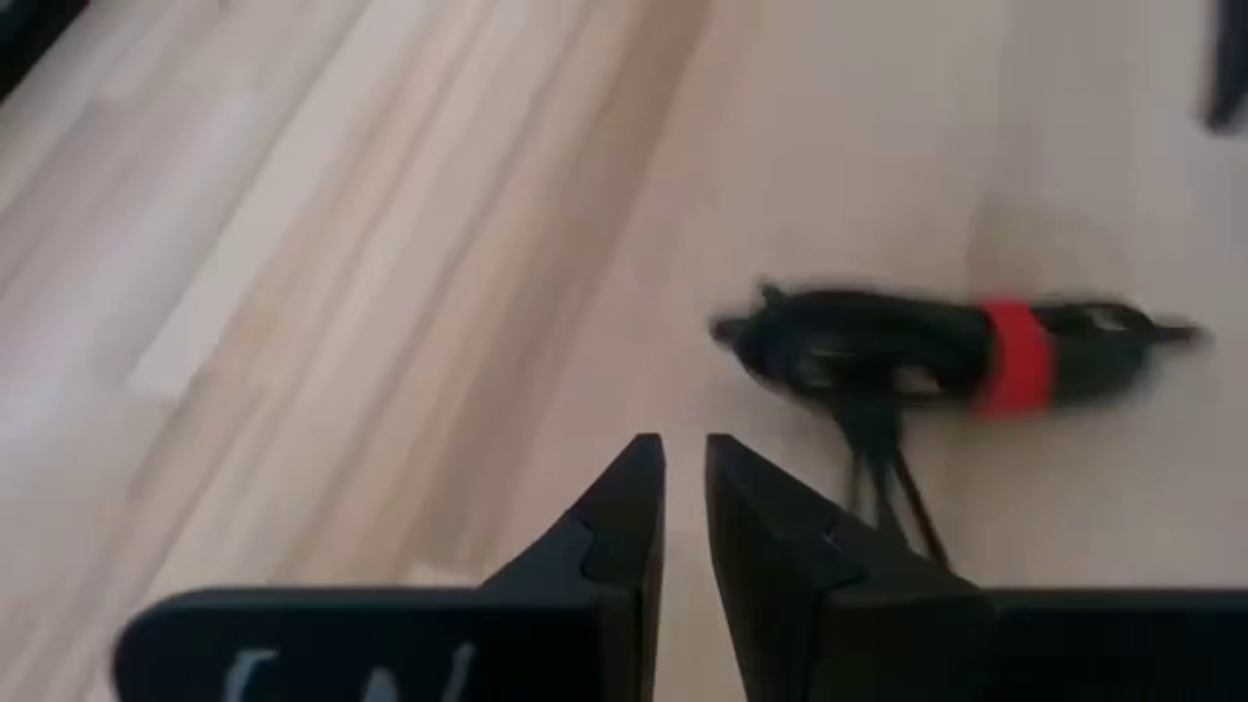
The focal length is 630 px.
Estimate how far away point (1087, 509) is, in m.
0.169
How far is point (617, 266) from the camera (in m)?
0.209
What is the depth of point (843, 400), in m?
0.152
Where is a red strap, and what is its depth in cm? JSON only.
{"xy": [1020, 377], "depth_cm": 15.2}
